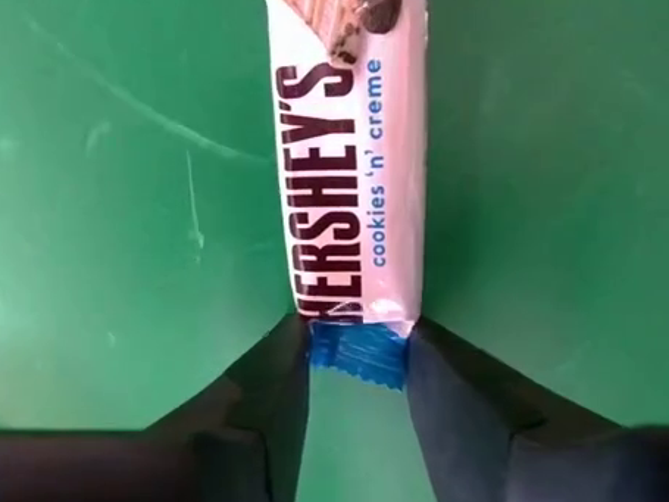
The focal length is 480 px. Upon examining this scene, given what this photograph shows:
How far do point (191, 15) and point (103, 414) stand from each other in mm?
97

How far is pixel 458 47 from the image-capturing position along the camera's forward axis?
3.61 inches

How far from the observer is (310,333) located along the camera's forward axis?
0.316 ft

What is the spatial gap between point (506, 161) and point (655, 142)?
2.9 cm

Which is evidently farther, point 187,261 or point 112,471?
point 187,261

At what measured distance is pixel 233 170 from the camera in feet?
0.33

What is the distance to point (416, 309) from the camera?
9.6 centimetres

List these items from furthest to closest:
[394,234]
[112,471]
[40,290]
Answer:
[40,290] → [394,234] → [112,471]

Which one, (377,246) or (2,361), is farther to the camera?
(2,361)

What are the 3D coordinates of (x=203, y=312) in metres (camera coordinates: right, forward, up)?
(-0.031, 0.110, -0.014)

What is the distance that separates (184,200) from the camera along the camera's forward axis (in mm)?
102

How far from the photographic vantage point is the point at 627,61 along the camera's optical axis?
0.09 m

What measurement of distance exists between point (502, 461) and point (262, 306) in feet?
0.20

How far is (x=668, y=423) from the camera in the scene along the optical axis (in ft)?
0.39

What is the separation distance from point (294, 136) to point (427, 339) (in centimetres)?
4.5

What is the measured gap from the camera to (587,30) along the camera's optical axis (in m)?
0.09

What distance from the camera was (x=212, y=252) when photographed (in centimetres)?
10.5

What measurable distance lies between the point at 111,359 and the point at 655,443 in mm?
112

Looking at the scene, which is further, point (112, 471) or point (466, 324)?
point (466, 324)

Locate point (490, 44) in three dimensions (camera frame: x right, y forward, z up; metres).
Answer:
(0.030, 0.092, 0.039)

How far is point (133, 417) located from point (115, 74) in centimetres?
8.3

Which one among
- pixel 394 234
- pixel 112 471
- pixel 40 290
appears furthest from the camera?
pixel 40 290

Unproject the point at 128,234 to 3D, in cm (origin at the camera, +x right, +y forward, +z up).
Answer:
(-4.6, 10.4, 0.4)
